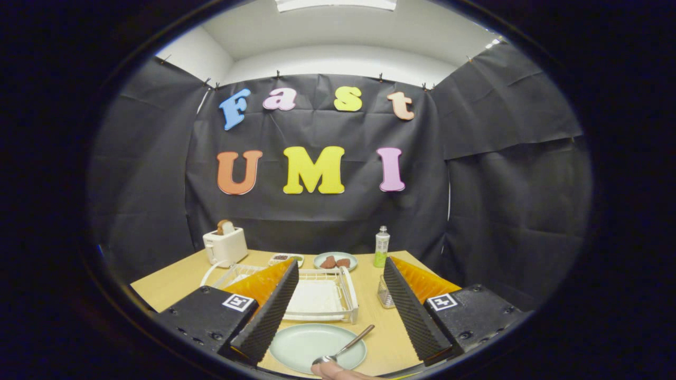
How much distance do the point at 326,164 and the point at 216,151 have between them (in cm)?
75.2

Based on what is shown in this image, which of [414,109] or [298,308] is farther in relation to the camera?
[414,109]

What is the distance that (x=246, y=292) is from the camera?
0.08 metres

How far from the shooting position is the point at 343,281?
44.8cm

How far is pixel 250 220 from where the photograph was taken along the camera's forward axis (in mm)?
879

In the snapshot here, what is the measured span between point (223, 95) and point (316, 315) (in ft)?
5.12

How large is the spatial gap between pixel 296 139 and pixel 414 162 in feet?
2.45

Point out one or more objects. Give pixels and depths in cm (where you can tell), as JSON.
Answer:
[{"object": "pale green plate", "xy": [309, 345]}, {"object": "white toaster", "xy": [226, 245], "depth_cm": 54.5}, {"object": "white wire dish rack", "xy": [346, 295]}, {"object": "small dish", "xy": [284, 256]}, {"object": "metal spoon", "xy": [346, 347]}, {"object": "green bottle", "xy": [382, 246], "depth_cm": 67.8}]

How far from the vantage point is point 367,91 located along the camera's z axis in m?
1.00

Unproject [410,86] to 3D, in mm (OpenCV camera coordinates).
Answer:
(554, -1021, 1039)

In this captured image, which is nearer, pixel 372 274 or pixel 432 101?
pixel 372 274

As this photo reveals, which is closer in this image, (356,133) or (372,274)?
(372,274)

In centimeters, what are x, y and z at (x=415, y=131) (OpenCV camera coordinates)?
(48.7, -49.0, 99.5)

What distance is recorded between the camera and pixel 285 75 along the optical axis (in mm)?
907

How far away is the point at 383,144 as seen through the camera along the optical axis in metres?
0.99

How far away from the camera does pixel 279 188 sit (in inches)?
35.85

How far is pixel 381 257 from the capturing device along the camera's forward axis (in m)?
0.68

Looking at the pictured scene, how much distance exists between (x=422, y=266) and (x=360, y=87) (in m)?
1.32
